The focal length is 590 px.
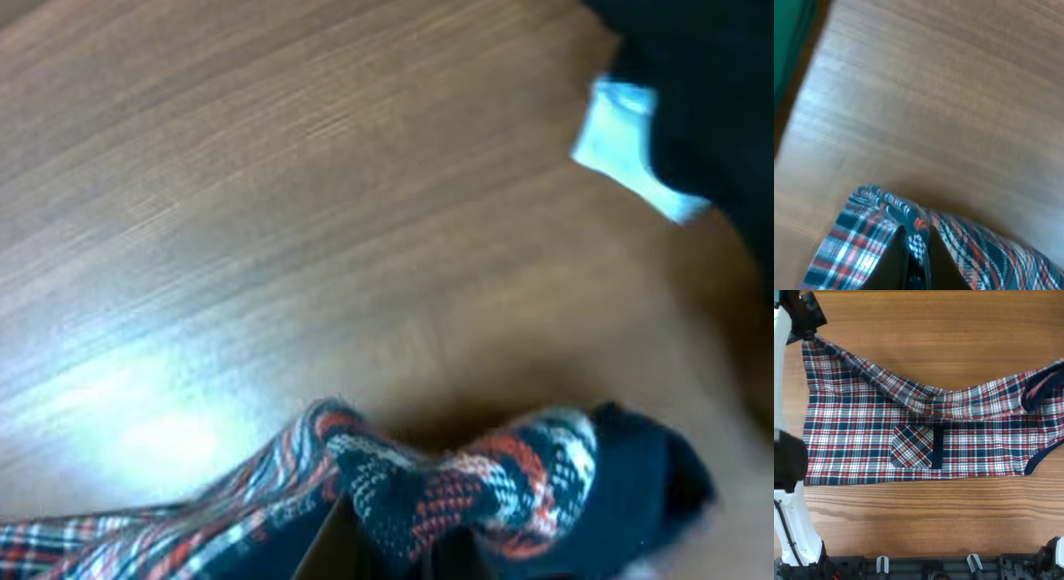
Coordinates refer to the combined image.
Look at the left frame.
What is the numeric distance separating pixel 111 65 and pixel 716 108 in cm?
34.4

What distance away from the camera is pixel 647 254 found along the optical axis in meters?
0.287

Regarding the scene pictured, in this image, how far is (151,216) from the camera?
363mm

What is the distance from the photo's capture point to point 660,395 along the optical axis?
0.284 m

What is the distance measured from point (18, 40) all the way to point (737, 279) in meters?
0.457

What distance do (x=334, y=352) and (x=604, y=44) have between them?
216 millimetres

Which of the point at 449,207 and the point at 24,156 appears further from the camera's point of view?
the point at 24,156

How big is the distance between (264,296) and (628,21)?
9.10 inches

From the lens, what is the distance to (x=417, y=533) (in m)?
0.072

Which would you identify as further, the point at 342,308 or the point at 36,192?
the point at 36,192

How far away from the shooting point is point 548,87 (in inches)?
11.89

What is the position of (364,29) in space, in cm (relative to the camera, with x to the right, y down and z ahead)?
(-1.2, -14.6, 32.9)

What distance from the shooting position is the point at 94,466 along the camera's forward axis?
0.369 m

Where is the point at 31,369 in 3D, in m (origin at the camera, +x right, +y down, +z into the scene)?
(-0.229, 0.051, 0.384)

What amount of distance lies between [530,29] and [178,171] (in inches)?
8.58

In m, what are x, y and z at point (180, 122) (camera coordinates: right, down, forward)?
(-0.125, -0.102, 0.359)

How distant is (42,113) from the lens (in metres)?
0.387

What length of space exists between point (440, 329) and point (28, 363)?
27.2cm

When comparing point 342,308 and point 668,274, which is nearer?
point 668,274

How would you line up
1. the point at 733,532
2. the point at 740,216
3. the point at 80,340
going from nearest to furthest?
the point at 740,216 → the point at 733,532 → the point at 80,340

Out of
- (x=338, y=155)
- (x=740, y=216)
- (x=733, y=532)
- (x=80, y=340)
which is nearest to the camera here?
(x=740, y=216)

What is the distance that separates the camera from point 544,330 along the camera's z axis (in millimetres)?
299

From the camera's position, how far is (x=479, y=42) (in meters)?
0.312
